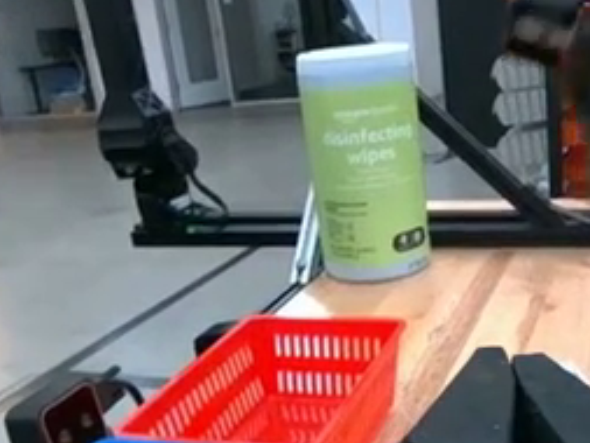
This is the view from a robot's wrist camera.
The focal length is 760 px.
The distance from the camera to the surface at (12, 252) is 3.93 meters.
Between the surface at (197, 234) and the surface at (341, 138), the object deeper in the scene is the surface at (197, 234).
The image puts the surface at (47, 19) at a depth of 5.10 meters.
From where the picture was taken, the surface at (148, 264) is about 3.48 meters away.
